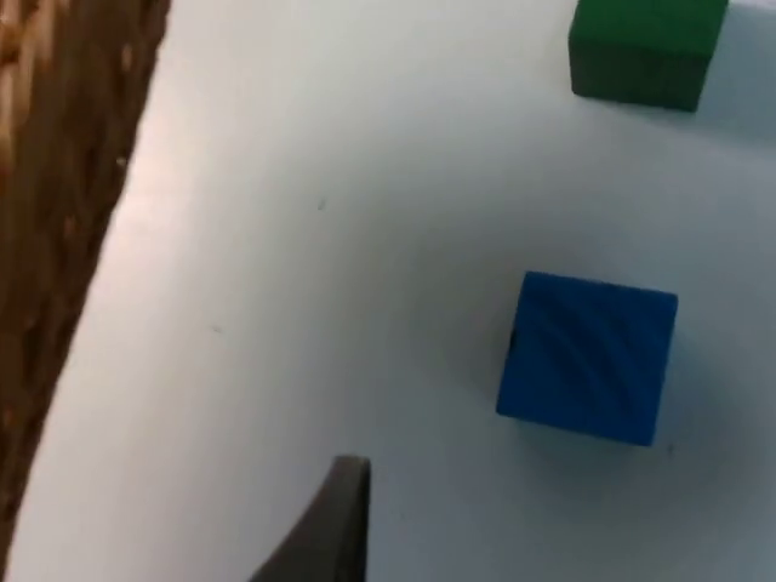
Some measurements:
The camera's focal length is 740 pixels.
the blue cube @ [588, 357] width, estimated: 4.8 cm
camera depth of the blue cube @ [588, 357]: 23.7 cm
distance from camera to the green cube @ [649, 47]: 25.6 cm
